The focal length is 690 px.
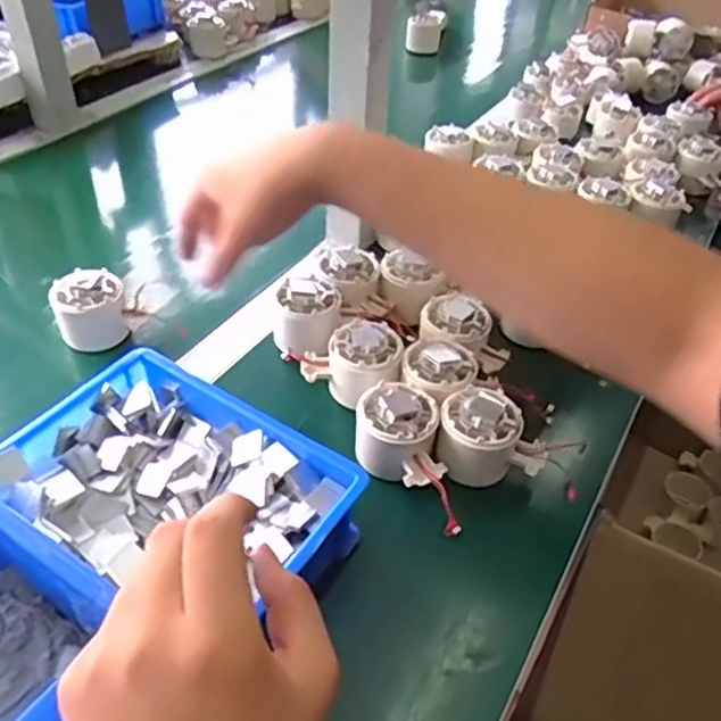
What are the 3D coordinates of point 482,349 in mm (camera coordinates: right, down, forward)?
(100, -9, 567)

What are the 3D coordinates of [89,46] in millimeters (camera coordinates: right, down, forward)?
(-347, -402, 885)

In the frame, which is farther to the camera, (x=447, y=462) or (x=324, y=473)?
(x=447, y=462)

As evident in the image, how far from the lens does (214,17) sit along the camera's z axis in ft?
3.330

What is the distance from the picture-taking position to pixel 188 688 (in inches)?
9.56

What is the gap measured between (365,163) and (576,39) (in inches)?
31.64

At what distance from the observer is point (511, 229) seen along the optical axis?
0.410 meters

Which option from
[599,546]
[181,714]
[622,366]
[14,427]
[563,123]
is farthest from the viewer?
[14,427]

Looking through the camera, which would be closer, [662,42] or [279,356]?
[279,356]

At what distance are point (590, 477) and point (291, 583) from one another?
303 mm

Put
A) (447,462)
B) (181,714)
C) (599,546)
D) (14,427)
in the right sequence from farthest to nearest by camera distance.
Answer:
(14,427) → (599,546) → (447,462) → (181,714)

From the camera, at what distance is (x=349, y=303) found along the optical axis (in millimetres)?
589

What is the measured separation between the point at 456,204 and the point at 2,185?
675 mm

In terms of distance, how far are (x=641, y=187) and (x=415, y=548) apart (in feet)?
1.644

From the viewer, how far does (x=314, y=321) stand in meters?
0.551

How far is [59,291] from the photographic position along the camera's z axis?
21.58 inches

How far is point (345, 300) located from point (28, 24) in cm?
49.9

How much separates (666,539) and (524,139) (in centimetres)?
51.8

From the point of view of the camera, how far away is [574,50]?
1019 mm

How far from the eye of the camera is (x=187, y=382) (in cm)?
46.4

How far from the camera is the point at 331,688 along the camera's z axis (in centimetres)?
28.3

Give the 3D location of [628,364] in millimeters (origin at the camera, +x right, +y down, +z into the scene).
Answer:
(162, 2, 420)

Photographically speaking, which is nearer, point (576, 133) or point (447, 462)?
point (447, 462)
